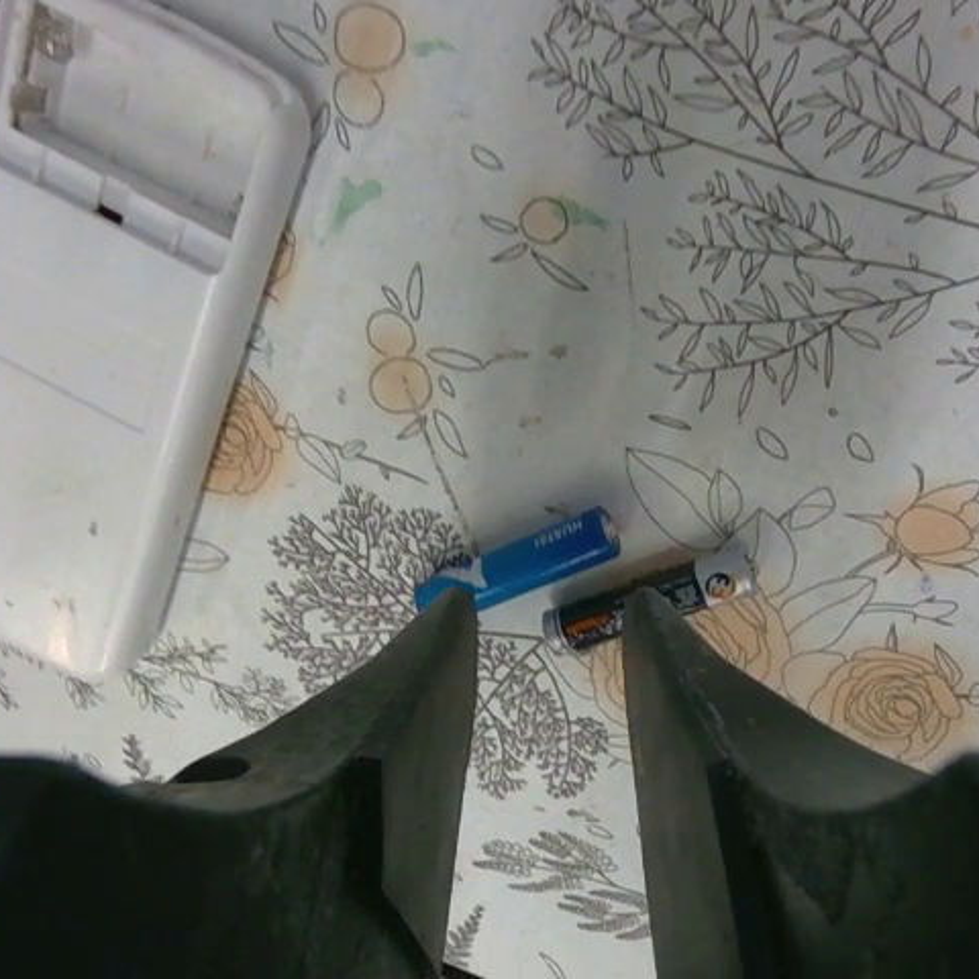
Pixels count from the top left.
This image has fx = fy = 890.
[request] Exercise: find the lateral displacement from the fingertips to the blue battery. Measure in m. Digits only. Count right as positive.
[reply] +0.004
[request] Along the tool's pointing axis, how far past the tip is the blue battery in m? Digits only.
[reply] 0.018
